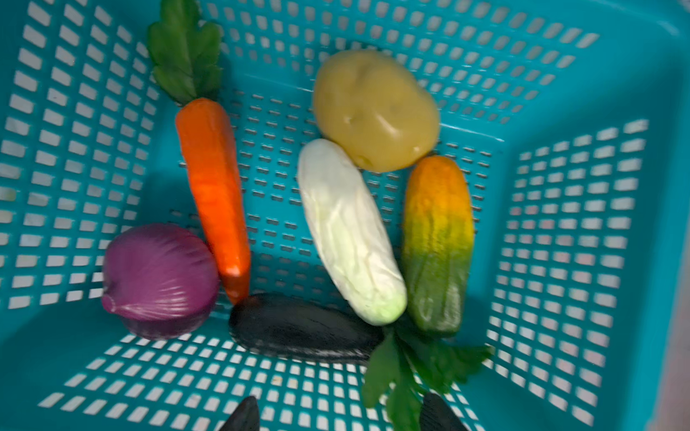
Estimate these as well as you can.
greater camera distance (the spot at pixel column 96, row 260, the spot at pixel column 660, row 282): spot at pixel column 96, row 260
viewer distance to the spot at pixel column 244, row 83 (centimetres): 23.8
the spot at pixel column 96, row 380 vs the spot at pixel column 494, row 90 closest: spot at pixel column 96, row 380
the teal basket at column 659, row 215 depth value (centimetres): 14.8
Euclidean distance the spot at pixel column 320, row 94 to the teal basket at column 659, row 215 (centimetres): 19.7
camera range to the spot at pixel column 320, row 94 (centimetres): 19.0
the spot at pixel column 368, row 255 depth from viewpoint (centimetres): 19.1
